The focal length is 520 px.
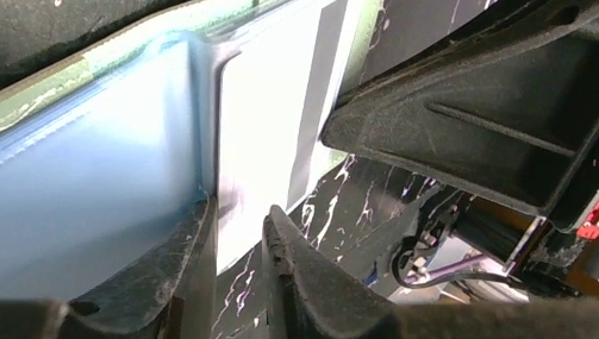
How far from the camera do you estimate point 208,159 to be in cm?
13.5

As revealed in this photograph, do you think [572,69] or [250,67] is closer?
[250,67]

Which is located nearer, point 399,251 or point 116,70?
point 116,70

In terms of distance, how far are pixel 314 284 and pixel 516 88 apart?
121mm

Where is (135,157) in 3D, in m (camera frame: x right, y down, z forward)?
(-0.038, -0.003, 0.116)

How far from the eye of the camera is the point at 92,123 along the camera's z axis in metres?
0.102

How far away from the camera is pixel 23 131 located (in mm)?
92

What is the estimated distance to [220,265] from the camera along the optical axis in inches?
6.47

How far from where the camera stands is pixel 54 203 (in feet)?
0.348

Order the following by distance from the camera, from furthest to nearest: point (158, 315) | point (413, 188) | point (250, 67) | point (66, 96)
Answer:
point (413, 188)
point (250, 67)
point (66, 96)
point (158, 315)

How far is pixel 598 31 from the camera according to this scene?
160 mm

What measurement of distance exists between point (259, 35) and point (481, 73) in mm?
83

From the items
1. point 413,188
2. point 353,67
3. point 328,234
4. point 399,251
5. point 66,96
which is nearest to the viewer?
point 66,96

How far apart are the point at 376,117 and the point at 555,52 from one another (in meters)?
0.058

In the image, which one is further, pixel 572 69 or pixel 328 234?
pixel 328 234

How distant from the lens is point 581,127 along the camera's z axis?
6.79 inches

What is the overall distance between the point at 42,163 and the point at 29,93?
16 mm

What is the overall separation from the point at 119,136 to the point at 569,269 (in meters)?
0.411

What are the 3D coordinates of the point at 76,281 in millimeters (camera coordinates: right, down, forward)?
(-56, 28, 124)

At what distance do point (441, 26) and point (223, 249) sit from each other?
151 mm

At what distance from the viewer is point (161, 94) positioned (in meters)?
0.112

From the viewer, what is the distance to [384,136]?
0.181m

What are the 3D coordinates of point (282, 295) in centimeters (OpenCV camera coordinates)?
(-0.3, 2.1, 8.5)
